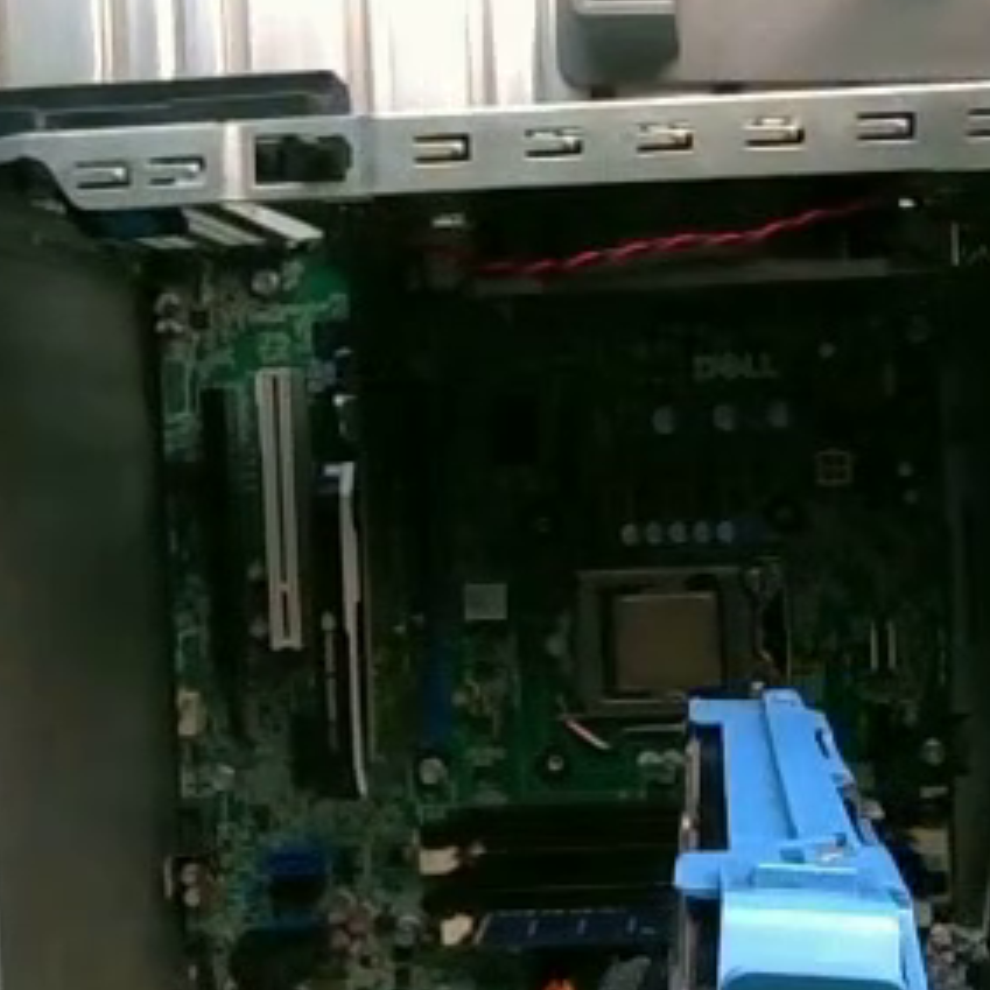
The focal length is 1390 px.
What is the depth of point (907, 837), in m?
0.42
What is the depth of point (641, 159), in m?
0.27
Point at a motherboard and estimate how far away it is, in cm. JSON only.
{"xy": [481, 529], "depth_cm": 43.3}
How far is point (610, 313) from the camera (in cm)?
43.0
